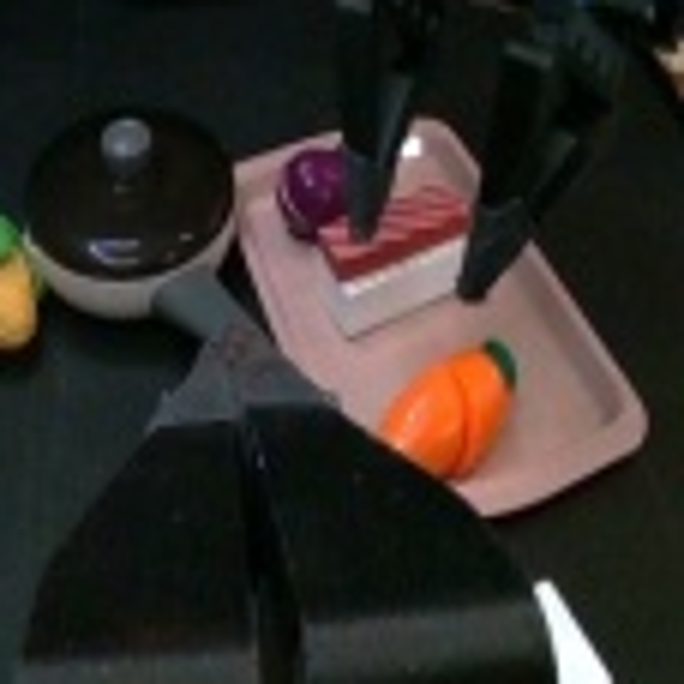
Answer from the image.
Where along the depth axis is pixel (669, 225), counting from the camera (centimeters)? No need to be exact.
52
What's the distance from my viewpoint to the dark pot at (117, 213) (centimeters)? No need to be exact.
44
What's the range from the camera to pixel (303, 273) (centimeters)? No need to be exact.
48
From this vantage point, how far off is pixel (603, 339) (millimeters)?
467
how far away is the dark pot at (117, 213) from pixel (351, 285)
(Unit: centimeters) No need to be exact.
12
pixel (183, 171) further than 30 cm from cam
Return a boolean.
true
